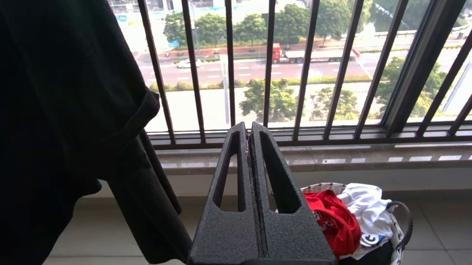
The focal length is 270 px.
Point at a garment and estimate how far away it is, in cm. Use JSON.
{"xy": [332, 222], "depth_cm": 71.8}
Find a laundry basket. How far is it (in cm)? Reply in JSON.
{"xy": [397, 256], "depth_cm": 73.4}
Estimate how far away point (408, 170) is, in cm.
109.1
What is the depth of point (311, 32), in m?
0.832
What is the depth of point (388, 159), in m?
1.064
